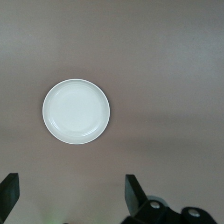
width (the beige plate near (x=76, y=111)) (inches): 8
camera depth of the beige plate near (x=76, y=111) (inches): 22
